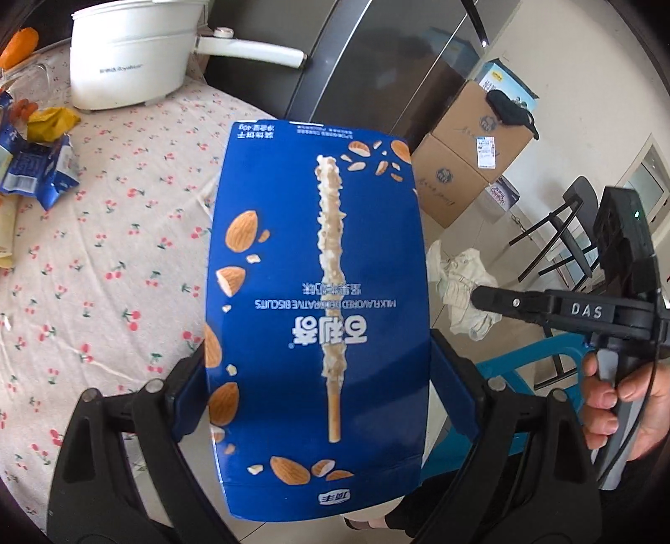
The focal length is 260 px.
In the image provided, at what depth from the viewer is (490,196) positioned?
5.910 ft

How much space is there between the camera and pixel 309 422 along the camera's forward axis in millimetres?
78

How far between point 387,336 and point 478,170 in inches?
38.53

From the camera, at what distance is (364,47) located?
1.145 ft

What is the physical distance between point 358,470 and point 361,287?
0.239ft

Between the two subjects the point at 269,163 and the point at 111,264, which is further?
the point at 111,264

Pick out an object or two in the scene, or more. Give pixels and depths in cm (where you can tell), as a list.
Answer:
- yellow wrapper [52,121]
- blue almond biscuit-stick box [318,301]: 8.9 cm
- white electric pot [125,54]
- cherry-print tablecloth [104,251]: 14.1 cm

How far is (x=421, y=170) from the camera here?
0.93 meters

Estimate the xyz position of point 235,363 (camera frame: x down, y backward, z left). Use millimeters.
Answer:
(33, -78, 30)

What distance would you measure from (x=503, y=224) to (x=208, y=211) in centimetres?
198.8

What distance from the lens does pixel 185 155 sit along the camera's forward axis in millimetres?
227

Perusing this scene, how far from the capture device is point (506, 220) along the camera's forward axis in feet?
5.45

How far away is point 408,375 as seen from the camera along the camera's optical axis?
8.9 cm

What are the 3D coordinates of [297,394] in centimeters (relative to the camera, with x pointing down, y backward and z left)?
(4.4, -7.9, 0.9)

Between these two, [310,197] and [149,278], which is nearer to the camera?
[310,197]

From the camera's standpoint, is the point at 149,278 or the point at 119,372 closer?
the point at 119,372

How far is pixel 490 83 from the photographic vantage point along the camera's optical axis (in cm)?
65.0

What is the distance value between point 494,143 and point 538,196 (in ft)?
5.38
